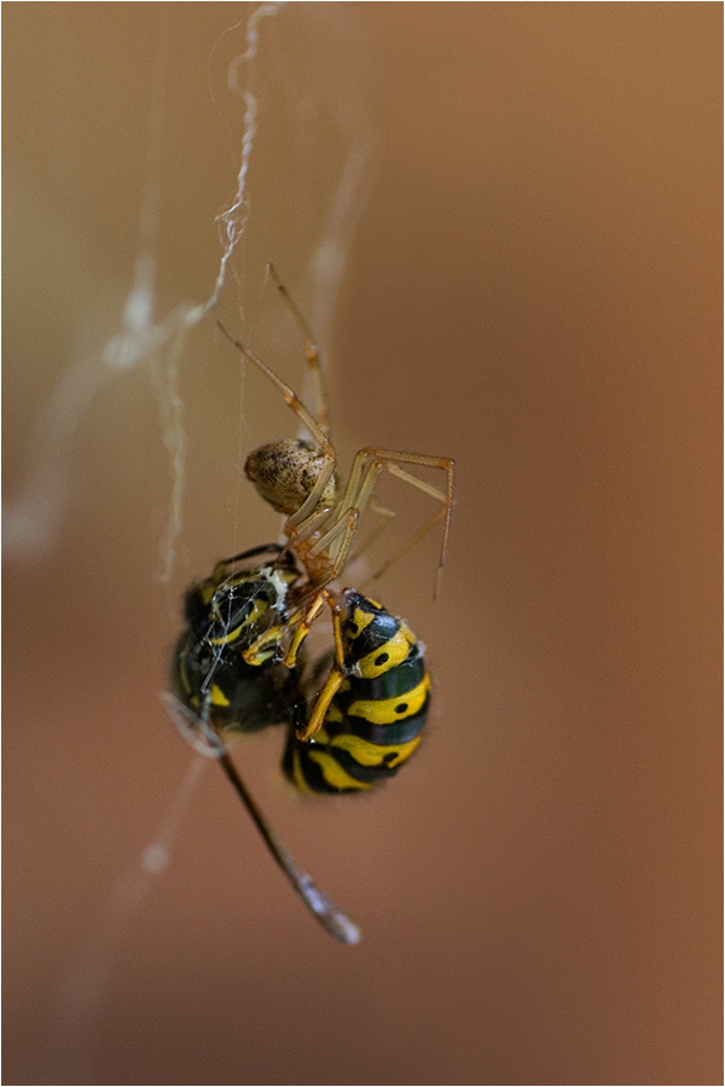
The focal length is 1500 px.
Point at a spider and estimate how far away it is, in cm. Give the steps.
Location: (328, 500)
Edges: (270, 265), (317, 728)
Size in pixels = √((317 - 270)² + (728 - 265)²) = 465 px
Physical size ≈ 1.8 cm
Depth = focal length · physical size / size in pixels = 1500 · 1.8 / 465 = 5.8 cm
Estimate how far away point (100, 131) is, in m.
0.09
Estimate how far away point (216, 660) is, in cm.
5.8
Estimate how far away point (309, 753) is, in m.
0.06
